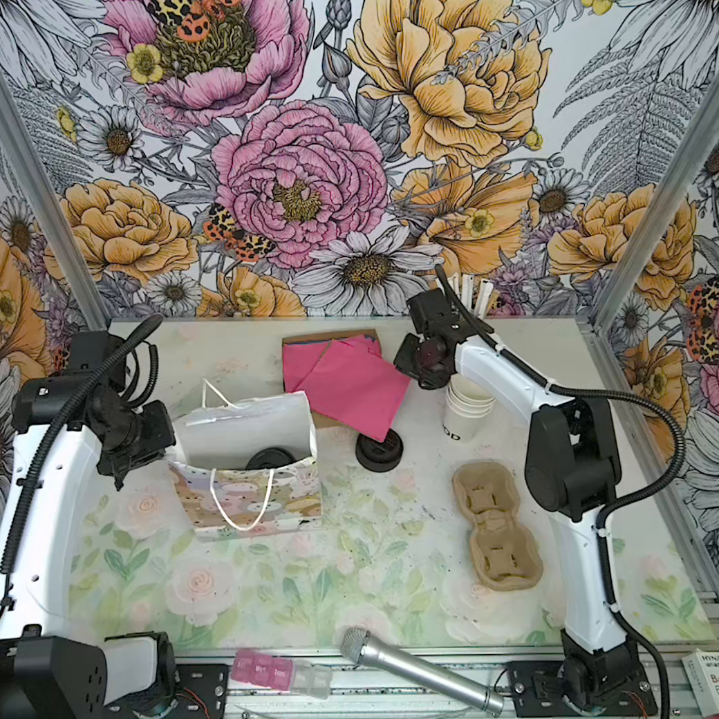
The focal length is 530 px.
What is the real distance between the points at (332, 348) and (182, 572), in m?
0.51
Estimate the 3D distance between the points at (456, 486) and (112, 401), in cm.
60.5
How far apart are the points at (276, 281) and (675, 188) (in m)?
0.81
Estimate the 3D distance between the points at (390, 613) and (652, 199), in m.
0.92
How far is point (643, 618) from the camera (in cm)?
82.9
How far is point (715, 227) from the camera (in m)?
0.91
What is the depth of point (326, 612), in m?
0.83
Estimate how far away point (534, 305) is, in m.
1.25
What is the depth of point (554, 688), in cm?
74.8
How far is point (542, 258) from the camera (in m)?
1.15
